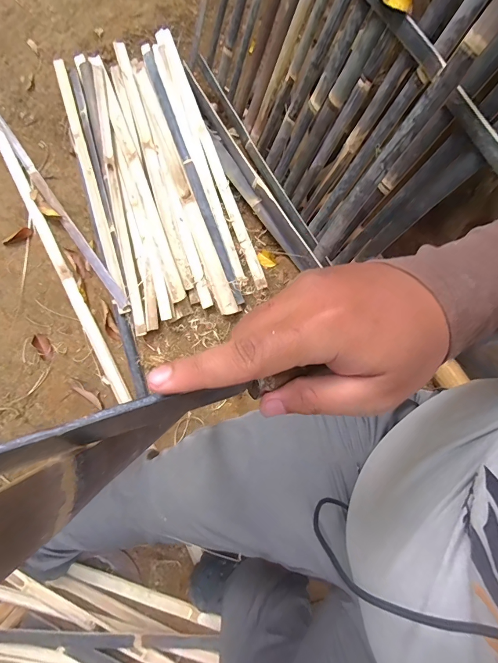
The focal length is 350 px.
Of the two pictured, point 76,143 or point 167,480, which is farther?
point 76,143

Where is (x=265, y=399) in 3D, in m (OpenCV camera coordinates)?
(0.009, 0.038, 0.195)

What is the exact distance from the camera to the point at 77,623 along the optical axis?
74.0cm

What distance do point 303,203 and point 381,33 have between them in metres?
0.388

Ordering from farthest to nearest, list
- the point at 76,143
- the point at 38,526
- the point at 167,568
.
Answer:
1. the point at 76,143
2. the point at 167,568
3. the point at 38,526

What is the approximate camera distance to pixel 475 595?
248 mm

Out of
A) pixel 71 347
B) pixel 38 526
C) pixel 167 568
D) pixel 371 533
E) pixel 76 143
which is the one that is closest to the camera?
pixel 38 526

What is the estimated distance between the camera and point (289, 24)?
30.23 inches

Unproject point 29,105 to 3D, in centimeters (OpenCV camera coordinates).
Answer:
(-68.6, -70.6, 108.5)

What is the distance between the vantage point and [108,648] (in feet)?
2.417

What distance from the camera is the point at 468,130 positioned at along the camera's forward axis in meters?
0.539

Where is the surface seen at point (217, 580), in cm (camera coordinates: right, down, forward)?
(-6.9, 54.3, 75.6)

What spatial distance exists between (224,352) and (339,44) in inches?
30.85

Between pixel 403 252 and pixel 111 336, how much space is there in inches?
32.40

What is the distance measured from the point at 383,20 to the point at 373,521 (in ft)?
2.491

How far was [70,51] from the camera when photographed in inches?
44.32

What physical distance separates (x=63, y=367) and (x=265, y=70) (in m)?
0.907

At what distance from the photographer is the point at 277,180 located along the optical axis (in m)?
0.954

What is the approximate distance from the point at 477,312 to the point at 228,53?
108.3 centimetres

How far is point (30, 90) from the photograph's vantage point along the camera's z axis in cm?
111.0

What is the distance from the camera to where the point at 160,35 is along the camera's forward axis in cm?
109.6

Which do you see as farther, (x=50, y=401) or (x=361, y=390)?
(x=50, y=401)

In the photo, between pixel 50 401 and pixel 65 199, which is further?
pixel 65 199
